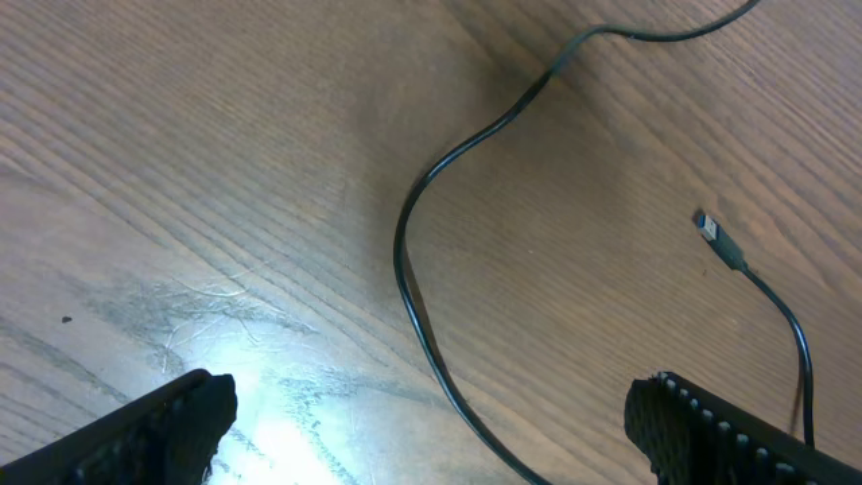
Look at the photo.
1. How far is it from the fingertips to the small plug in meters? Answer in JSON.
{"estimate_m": 0.261}
